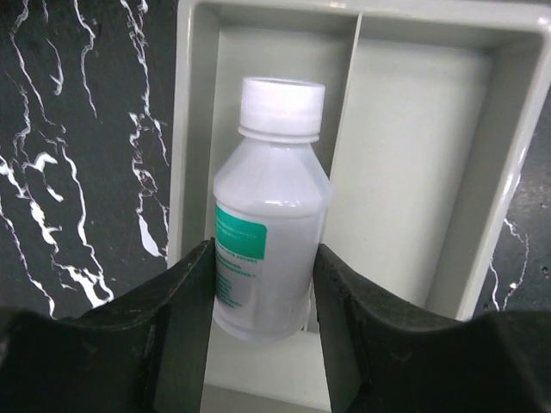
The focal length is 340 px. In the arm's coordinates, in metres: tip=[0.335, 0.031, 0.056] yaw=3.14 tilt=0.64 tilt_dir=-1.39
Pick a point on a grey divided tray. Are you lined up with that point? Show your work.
Grey divided tray: at (436, 85)
Where the gripper would land if lowered vertically: (265, 251)
Gap right in the picture ≈ 0.076 m
Gap up in the picture ≈ 0.073 m
Picture right, in the arm's axes = (cos(yaw), sin(yaw)) = (cos(3.14), sin(3.14)) = (-1.000, 0.002)
Picture up, in the arm's axes = (-sin(yaw), cos(yaw)) = (-0.002, -1.000)
Move = gap right × picture right + gap up × picture up = 0.076 × (-1.000, 0.002) + 0.073 × (-0.002, -1.000) = (-0.076, -0.073) m
Target = tip + move = (0.335, 0.031) + (-0.076, -0.073) = (0.259, -0.042) m
Length of the move = √((-0.076)² + (-0.073)²) = 0.105 m
Lined up (within 0.02 m)? 0.105 ≥ 0.02, so no
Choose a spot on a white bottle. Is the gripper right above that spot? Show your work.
White bottle: at (272, 189)
Where the gripper would land if lowered vertically: (265, 251)
Gap right in the picture ≈ 0.007 m
Gap up in the picture ≈ 0.034 m
Picture right, in the arm's axes = (cos(yaw), sin(yaw)) = (cos(3.14), sin(3.14)) = (-1.000, 0.002)
Picture up, in the arm's axes = (-sin(yaw), cos(yaw)) = (-0.002, -1.000)
Move = gap right × picture right + gap up × picture up = 0.007 × (-1.000, 0.002) + 0.034 × (-0.002, -1.000) = (-0.007, -0.034) m
Target = tip + move = (0.335, 0.031) + (-0.007, -0.034) = (0.328, -0.003) m
Length of the move = √((-0.007)² + (-0.034)²) = 0.035 m
Lined up (within 0.02 m)? 0.035 ≥ 0.02, so no
